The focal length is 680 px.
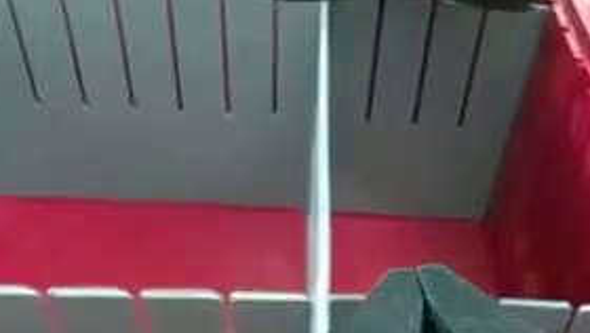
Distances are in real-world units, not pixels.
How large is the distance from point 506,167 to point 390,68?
9.2 centimetres

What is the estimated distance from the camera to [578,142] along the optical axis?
30.2 cm

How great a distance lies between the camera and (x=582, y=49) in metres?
0.318

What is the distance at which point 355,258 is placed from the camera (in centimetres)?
42.8

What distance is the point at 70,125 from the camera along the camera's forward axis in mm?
426

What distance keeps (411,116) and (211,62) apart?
0.390 ft

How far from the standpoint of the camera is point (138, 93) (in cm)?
41.1

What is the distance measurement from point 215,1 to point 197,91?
5.9cm

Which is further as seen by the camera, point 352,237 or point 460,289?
point 352,237

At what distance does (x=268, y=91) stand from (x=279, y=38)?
0.035 meters

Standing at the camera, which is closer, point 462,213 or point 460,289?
point 460,289

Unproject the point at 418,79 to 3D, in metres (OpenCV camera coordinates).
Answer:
(0.070, -0.049, 0.382)

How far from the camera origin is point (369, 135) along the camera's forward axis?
0.408 meters

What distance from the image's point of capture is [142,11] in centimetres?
37.7

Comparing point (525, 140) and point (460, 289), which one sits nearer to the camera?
point (460, 289)

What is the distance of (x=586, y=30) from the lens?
322 millimetres

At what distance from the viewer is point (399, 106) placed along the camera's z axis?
0.394m

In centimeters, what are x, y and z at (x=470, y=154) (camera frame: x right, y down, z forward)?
(10.8, -0.7, 41.1)

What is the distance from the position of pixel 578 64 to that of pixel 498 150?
0.335 ft

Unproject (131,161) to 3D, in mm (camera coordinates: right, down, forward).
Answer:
(-101, -3, 441)

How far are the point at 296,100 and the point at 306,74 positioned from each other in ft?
0.059
